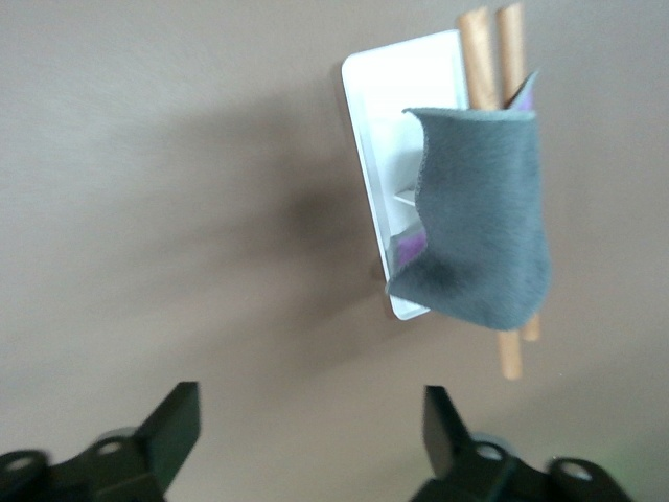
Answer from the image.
(1) What distance is the surface at (463, 177) from the camera at?
Solution: 0.25 m
(2) Estimate the distance from the camera to the surface at (436, 179).
Solution: 0.27 m
(3) Calculate the distance from the surface at (411, 25) to the surface at (248, 119).
Solution: 0.15 m
(4) What's the depth to the surface at (248, 119)?
Solution: 0.31 m
(5) Find out if the surface at (19, 157) is farther than 0.5 m from the camera
Return a boolean.
Solution: False
